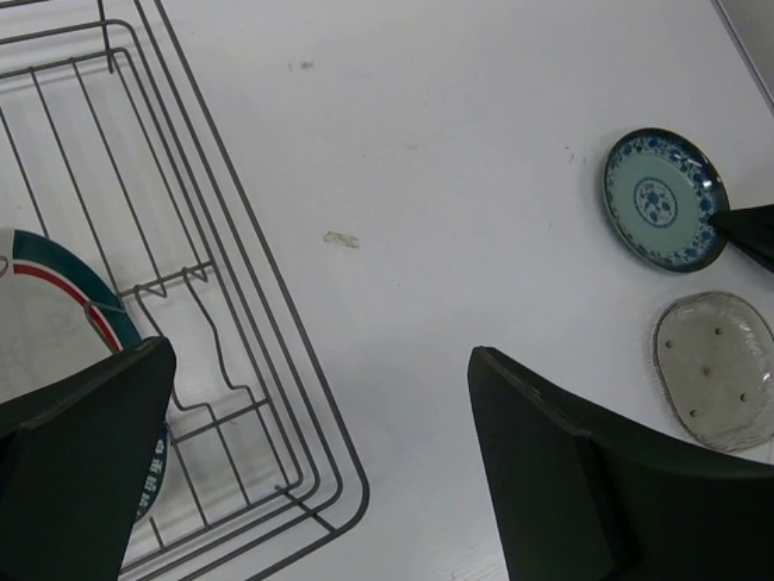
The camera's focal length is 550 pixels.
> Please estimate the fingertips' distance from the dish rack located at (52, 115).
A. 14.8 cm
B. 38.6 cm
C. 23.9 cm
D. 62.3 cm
B
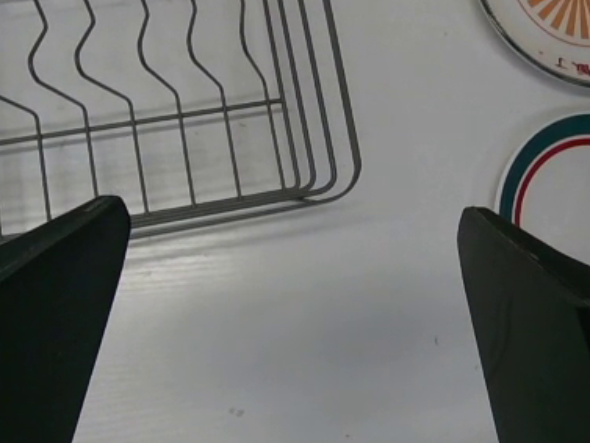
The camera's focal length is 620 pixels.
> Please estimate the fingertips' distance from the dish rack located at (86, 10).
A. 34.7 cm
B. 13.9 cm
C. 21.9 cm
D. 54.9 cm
A
